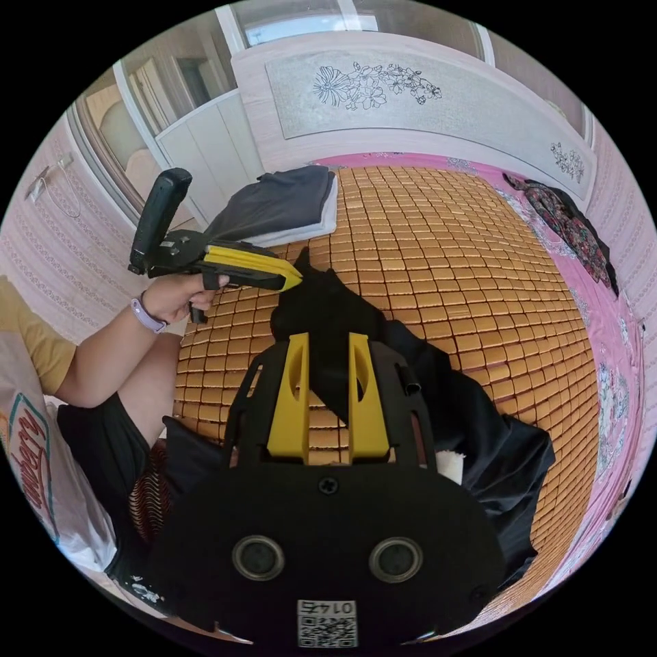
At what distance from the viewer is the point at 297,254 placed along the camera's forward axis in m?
0.33

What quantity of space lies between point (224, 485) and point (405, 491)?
5.2cm

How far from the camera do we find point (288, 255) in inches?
13.27

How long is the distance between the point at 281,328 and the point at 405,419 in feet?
0.75

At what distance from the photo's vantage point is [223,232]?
1.112ft

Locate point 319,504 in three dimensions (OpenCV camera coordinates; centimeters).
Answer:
(-0.2, 4.5, 4.0)

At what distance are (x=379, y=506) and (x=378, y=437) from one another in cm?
2.6

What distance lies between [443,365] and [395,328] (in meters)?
0.08

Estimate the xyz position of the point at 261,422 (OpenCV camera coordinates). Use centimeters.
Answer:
(-2.6, 3.3, 6.7)

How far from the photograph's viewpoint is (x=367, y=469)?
0.05 metres

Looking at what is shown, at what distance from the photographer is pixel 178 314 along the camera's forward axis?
0.20 meters

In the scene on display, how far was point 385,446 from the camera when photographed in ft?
0.19

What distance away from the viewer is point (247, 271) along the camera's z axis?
18.6cm

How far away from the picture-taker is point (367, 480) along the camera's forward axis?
0.148ft

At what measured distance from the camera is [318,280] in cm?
28.5

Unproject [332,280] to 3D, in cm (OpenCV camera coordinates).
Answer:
(0.4, -8.4, 28.2)

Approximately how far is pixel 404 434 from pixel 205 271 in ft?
0.71
